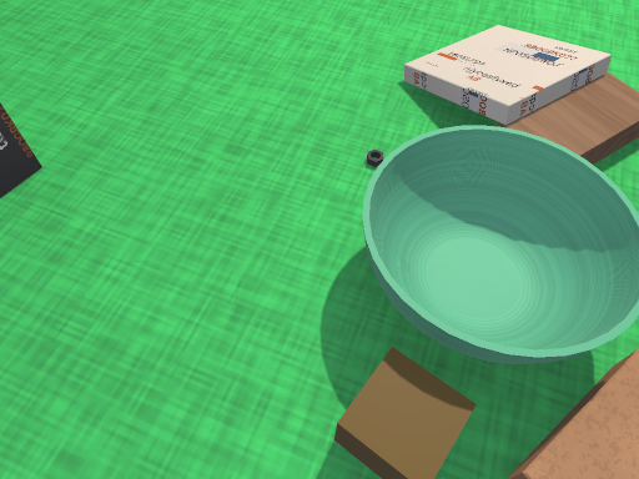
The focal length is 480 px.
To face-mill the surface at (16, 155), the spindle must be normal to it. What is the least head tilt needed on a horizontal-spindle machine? 0 deg
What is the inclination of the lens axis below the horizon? 55 deg
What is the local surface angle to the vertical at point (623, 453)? 90 deg
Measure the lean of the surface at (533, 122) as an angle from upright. 90 deg
